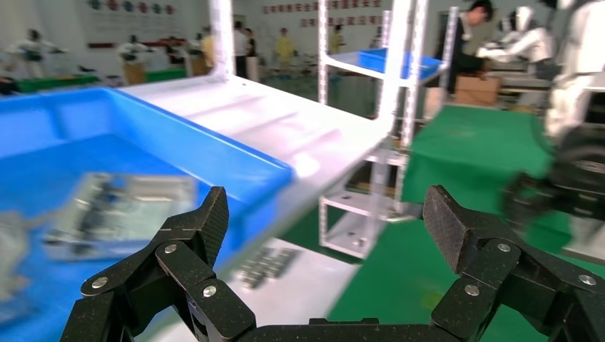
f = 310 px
the spot at pixel (144, 166) vs the spot at pixel (412, 283) nearer camera = spot at pixel (144, 166)
the spot at pixel (307, 303) z-depth (cm) = 70.1
the spot at pixel (226, 179) distance from lens (cm) = 37.2
